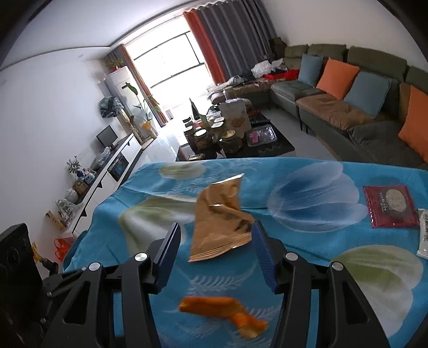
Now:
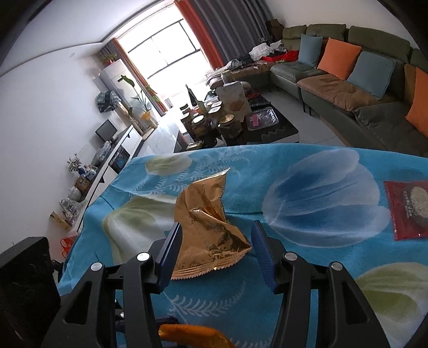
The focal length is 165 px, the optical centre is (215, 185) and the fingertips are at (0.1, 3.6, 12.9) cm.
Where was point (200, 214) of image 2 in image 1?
[220, 207]
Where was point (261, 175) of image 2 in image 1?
[266, 180]
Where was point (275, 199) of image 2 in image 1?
[277, 198]
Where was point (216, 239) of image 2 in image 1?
[233, 226]
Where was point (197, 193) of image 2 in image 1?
[216, 191]
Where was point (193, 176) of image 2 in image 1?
[208, 181]
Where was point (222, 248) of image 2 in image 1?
[238, 232]
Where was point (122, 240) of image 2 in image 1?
[143, 232]
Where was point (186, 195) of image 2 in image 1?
[207, 193]
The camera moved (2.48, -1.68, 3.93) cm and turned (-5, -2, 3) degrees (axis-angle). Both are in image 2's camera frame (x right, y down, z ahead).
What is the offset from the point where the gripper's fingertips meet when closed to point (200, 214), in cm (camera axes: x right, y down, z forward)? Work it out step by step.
Same point in image 1: (220, 207)
Lens distortion: small
Without the rotation = (220, 207) rotated by (5, 2, -3) degrees = (226, 192)
Disparity in x = 226 − 200 = 26 px
Pixels from centre = 226 − 215 = 11 px
Depth = (focal length × move right − pixels from centre × move ahead) ÷ disparity = (165 × 2.48 − 11 × 3.93) ÷ 26 = (409.2 − 43.23) ÷ 26 = 365.97 ÷ 26 = 14.1 cm
Right of the camera = (x − centre x) × depth ÷ focal length = (200 − 215) × 14.1 ÷ 165 = -1.3 cm
Down from the camera = (y − centre y) × depth ÷ focal length = (214 − 185) × 14.1 ÷ 165 = 2.5 cm
Offset = (right, down, depth) − fingertips = (-1.3, 2.5, 14.1) − (0.1, 3.6, 12.9) = (-1.4, -1.1, 1.2) cm
Is that point where the fingertips would close? maybe
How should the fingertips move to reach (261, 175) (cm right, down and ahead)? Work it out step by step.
Same point in image 1: (266, 180)
Lens distortion: small
Without the rotation = (266, 180) rotated by (5, 2, -3) degrees = (272, 163)
Disparity in y = 163 − 175 = -12 px
Pixels from centre = 163 − 185 = -22 px
Depth = (focal length × move down − pixels from centre × move ahead) ÷ disparity = (165 × (-1.68) − (-22) × 3.93) ÷ (-12) = (-277.2 − (-86.46)) ÷ (-12) = -190.74 ÷ (-12) = 15.9 cm
Right of the camera = (x − centre x) × depth ÷ focal length = (261 − 215) × 15.9 ÷ 165 = 4.4 cm
Down from the camera = (y − centre y) × depth ÷ focal length = (175 − 185) × 15.9 ÷ 165 = -1.0 cm
Offset = (right, down, depth) − fingertips = (4.4, -1.0, 15.9) − (0.1, 3.6, 12.9) = (4.3, -4.6, 3.0) cm
Is that point where the fingertips would close? no
